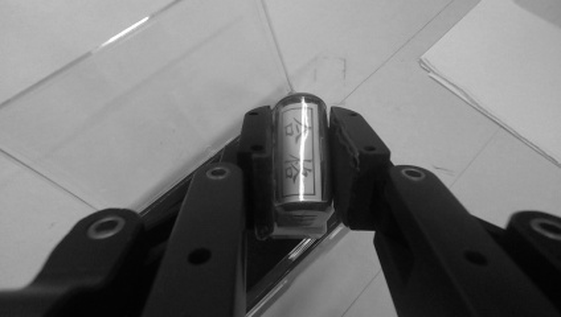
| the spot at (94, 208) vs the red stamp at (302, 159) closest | The red stamp at (302, 159). |
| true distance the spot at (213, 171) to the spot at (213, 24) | 0.21 metres. |
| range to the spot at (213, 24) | 0.24 metres. |
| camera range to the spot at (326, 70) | 0.22 metres. |
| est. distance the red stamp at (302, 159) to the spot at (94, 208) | 0.16 metres. |
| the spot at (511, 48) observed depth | 0.22 metres. |
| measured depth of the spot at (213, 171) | 0.08 metres. |
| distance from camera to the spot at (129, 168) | 0.20 metres. |
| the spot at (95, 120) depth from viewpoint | 0.21 metres. |
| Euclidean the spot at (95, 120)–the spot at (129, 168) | 0.05 metres. |
